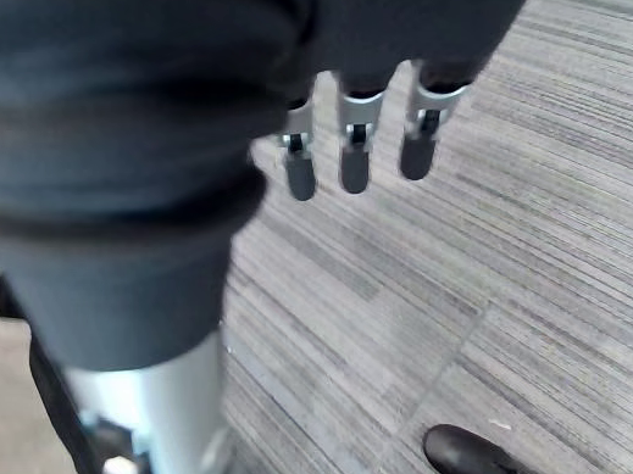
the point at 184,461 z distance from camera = 13.4 cm
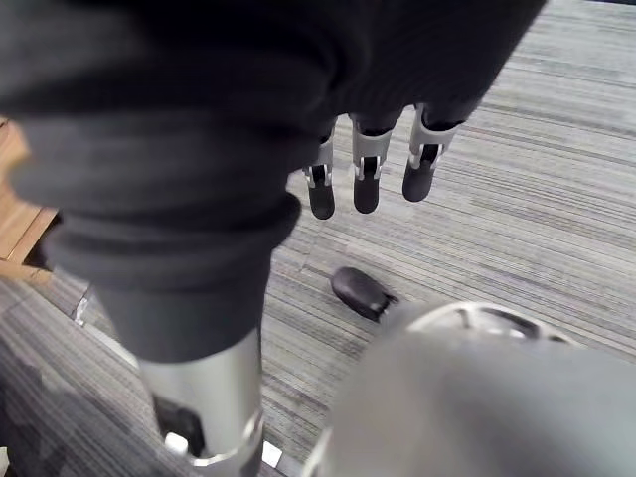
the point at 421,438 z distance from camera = 16.2 cm
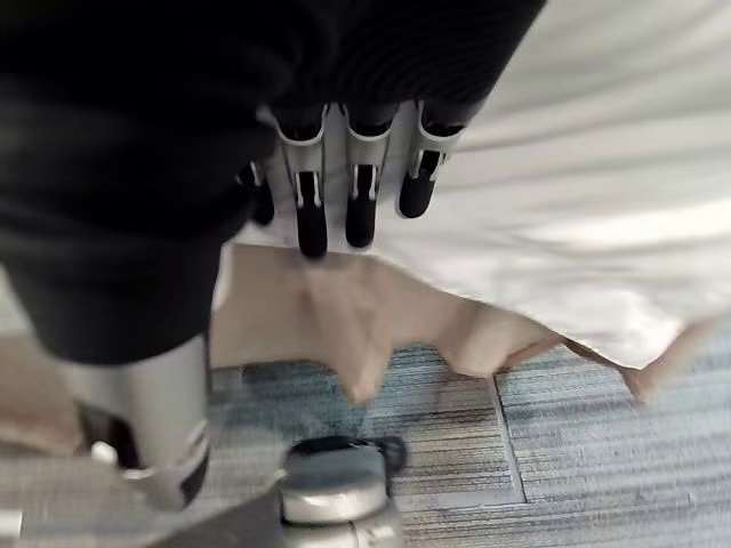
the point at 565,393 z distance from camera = 62.4 cm
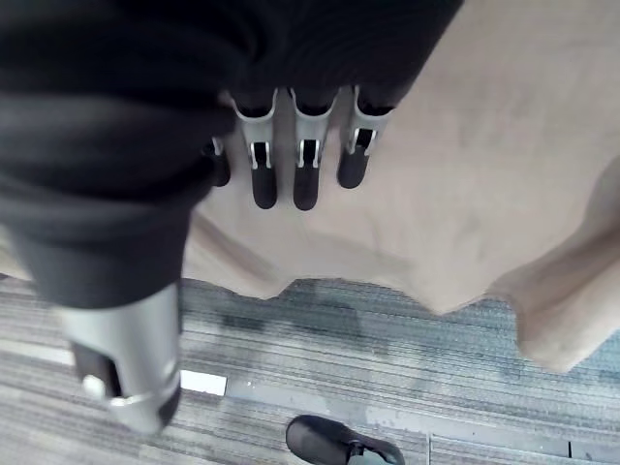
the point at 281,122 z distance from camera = 11.9 cm
